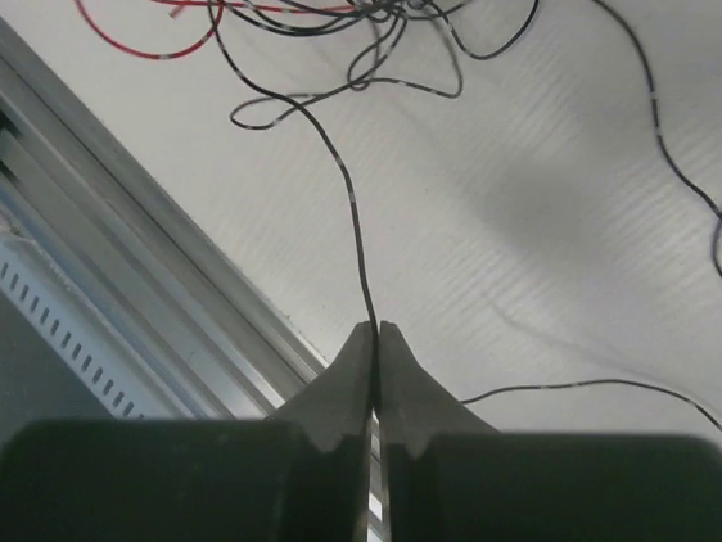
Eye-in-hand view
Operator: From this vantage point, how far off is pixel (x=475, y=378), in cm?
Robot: ~23.1 cm
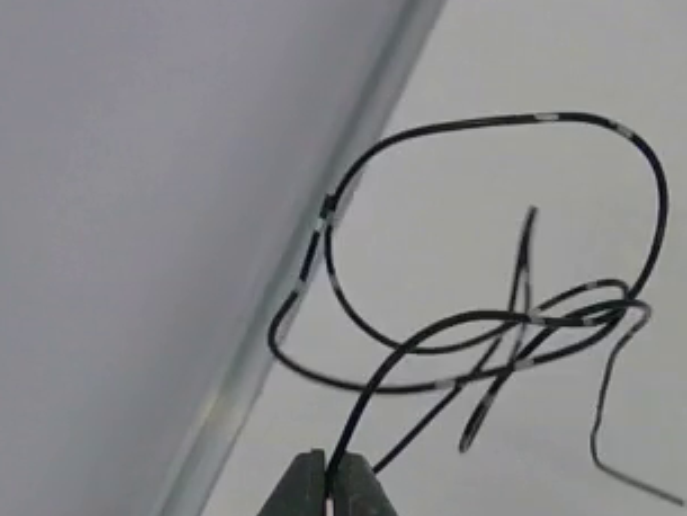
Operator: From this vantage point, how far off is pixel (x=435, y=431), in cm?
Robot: ~43.5 cm
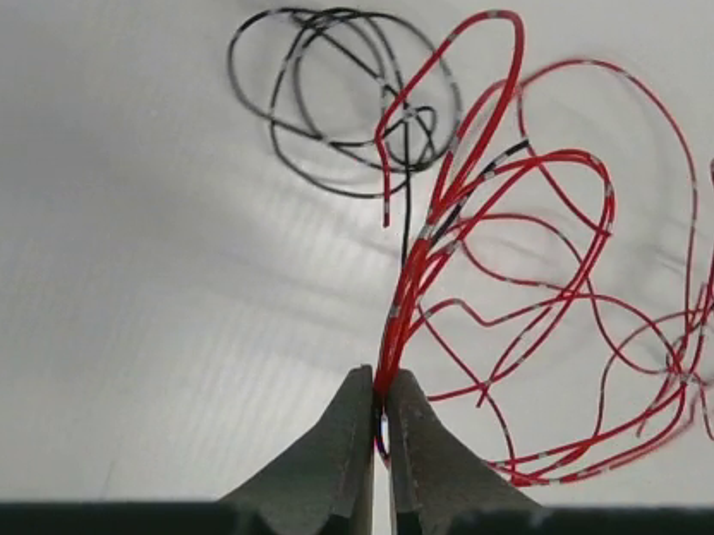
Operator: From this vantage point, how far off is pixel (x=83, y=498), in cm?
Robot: ~23.0 cm
